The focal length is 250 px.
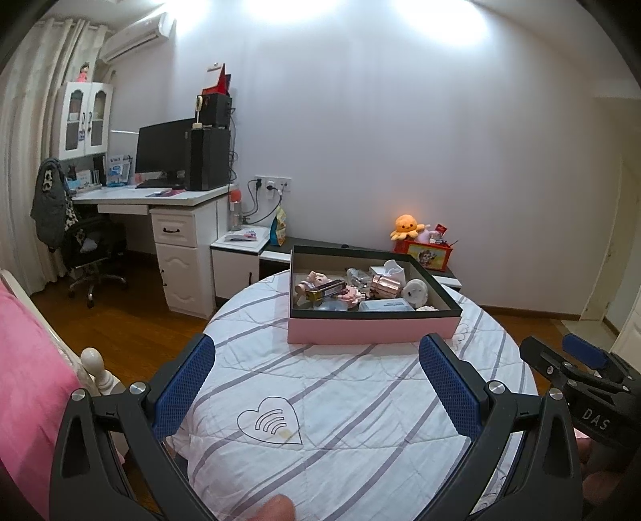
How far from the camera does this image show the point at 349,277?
507mm

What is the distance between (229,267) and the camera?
54.02 inches

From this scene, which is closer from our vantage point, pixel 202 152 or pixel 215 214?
pixel 202 152

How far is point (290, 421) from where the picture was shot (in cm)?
22.2

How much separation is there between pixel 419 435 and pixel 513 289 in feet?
6.934

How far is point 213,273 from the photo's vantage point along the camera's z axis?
140.4cm

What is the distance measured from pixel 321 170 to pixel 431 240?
824mm

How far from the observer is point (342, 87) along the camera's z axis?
123.5cm

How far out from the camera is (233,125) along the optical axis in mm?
1391

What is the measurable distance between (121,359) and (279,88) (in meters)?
1.843

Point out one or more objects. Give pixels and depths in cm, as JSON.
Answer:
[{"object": "monitor", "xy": [160, 150], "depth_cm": 133.1}, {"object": "striped quilt", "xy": [360, 400], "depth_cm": 25.6}]

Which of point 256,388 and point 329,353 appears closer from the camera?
point 256,388

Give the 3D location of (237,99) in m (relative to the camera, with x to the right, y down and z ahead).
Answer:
(-0.507, -1.087, 1.314)

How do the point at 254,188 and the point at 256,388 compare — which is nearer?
the point at 256,388

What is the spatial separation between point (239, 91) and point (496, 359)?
71.43 inches

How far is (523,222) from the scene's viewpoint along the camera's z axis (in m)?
1.381

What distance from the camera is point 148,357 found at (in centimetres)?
101.9

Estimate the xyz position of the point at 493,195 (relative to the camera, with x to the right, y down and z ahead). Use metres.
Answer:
(1.261, -0.479, 1.360)
